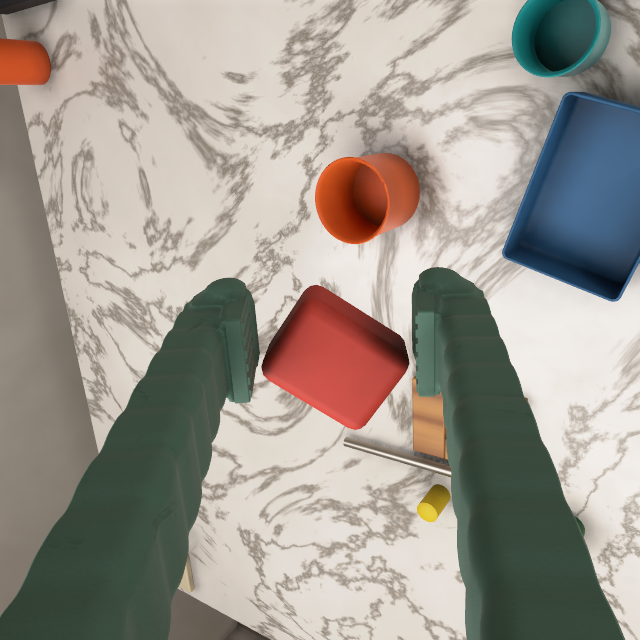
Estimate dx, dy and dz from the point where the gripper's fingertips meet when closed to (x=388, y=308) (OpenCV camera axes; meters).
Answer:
(0.092, -0.018, 0.588)

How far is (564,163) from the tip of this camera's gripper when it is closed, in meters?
0.509

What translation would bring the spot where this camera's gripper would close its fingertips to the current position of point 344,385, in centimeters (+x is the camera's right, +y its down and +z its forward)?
(0.4, 2.4, -0.8)

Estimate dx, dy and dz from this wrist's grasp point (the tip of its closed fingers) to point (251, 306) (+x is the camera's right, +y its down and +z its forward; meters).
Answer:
(-0.033, -0.007, -0.006)

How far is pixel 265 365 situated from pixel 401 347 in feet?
0.178

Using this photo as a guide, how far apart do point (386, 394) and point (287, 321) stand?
4.9 centimetres

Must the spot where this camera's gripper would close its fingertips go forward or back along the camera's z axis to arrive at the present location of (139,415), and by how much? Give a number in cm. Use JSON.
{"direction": "back", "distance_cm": 9.5}

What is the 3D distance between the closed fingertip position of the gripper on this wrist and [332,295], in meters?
0.012

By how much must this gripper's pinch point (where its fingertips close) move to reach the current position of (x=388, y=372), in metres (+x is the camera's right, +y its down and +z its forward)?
(0.021, 0.018, -0.011)

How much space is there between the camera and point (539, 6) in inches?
22.30

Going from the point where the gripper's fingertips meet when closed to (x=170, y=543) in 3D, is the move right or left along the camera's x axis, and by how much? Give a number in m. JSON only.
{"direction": "left", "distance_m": 0.035}

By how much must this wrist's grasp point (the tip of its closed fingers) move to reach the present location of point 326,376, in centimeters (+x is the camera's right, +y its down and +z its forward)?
(-0.3, 2.0, -0.9)

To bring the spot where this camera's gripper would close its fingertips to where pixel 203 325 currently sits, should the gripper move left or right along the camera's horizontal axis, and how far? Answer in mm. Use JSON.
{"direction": "left", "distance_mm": 46}

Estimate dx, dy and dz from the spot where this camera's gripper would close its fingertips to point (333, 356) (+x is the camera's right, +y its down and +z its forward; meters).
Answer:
(0.000, 0.012, -0.012)

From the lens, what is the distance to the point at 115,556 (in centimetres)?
9.3

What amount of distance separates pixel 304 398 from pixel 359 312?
0.137 ft

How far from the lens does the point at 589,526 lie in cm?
75.3

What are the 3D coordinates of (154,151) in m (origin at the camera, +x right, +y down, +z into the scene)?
(-0.283, -0.289, 0.985)

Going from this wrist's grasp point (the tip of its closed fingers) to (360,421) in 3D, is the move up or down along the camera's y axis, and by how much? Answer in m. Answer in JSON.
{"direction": "down", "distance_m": 0.039}

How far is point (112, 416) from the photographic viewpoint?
132.8 cm
